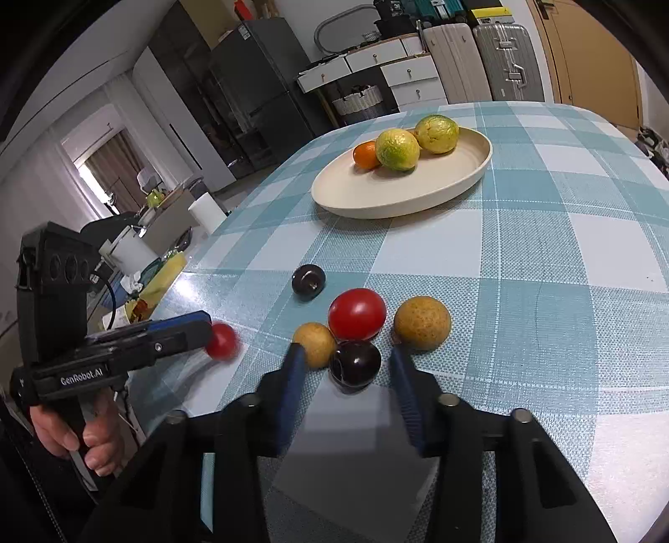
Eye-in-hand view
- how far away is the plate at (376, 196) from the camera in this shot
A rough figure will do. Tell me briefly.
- Approximately 0.25 m.
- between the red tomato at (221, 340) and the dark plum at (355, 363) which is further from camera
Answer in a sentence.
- I'd go with the red tomato.
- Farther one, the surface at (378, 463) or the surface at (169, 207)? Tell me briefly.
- Looks like the surface at (169, 207).
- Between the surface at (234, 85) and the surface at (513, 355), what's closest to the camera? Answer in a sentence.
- It looks like the surface at (513, 355) is nearer.
